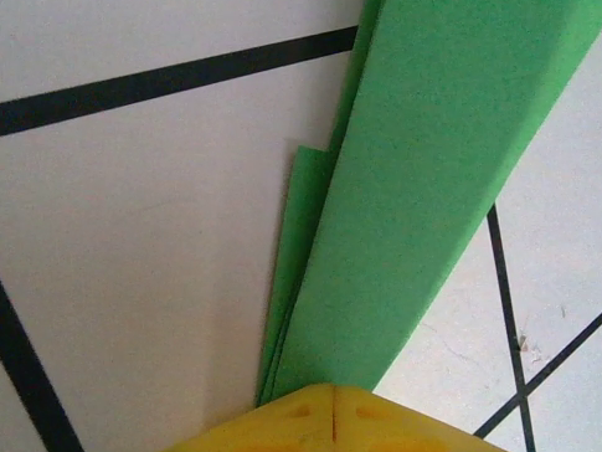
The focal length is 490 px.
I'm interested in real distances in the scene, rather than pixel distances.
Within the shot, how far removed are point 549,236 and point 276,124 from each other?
0.296 ft

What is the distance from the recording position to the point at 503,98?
0.257ft

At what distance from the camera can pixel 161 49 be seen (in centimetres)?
7.3

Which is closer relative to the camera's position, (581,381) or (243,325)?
(243,325)

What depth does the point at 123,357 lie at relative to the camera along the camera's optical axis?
74 millimetres

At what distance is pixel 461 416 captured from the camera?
119 mm

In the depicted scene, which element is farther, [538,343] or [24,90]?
[538,343]

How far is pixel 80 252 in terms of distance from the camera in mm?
70

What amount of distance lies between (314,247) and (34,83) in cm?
5.0

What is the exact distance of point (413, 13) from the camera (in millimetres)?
78

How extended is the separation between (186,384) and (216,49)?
54 mm

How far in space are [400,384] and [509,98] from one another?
63 mm

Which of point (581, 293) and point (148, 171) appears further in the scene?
point (581, 293)

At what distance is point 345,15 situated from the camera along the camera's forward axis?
0.091m

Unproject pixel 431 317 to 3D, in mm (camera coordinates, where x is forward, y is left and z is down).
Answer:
(110, -30, 21)

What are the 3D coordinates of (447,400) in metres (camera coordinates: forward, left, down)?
(0.115, -0.035, 0.042)

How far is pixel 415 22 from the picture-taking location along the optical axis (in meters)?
0.079

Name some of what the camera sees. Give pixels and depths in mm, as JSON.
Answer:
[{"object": "plane", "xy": [447, 155], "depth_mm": 83}]
